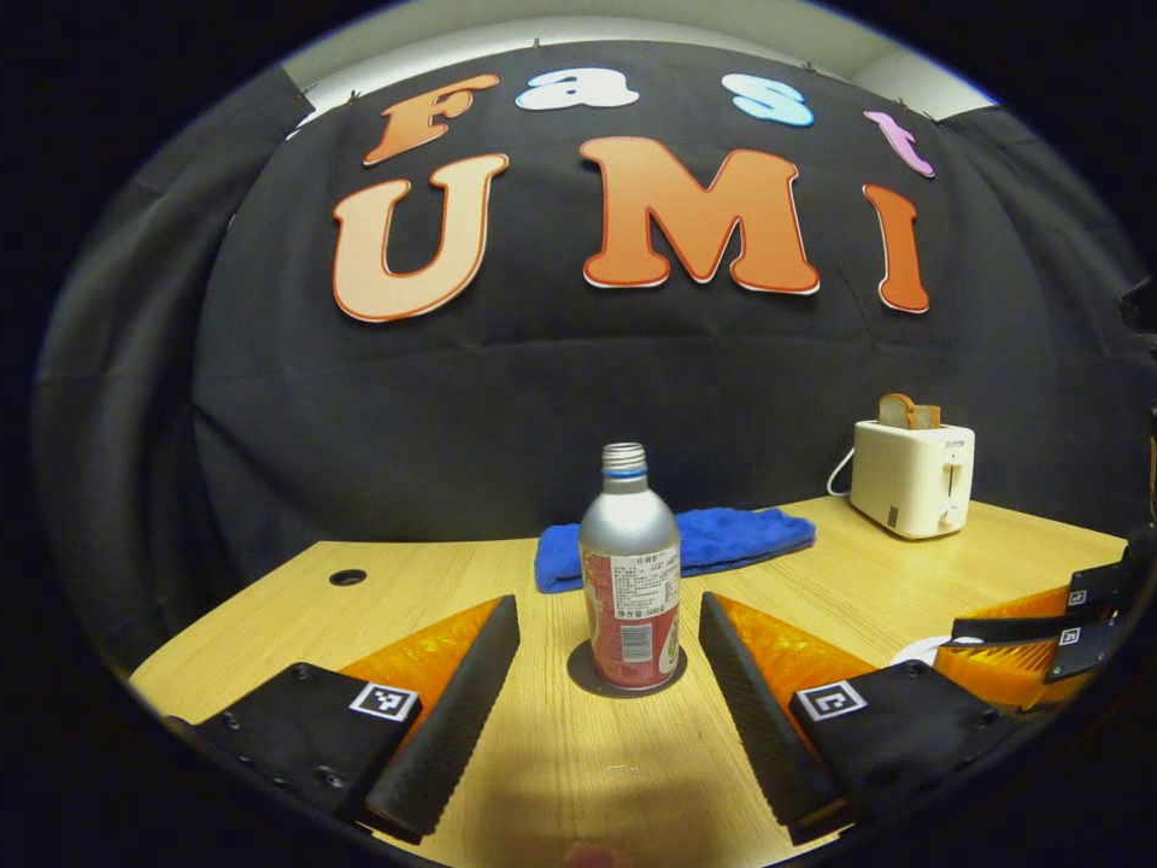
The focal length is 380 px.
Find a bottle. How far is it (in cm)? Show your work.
Pixel: (630, 540)
Opposite edges: (582, 566), (679, 566)
Size in the image = 679 − 582 = 97 px
Actual size ≈ 5.6 cm
Depth = focal length × actual size / size in the image = 380 × 5.6 / 97 = 21.9 cm
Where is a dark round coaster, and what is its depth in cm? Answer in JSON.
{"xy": [582, 667], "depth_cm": 25.4}
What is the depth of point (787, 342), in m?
0.544
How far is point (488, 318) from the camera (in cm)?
48.1
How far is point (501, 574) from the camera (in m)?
0.433
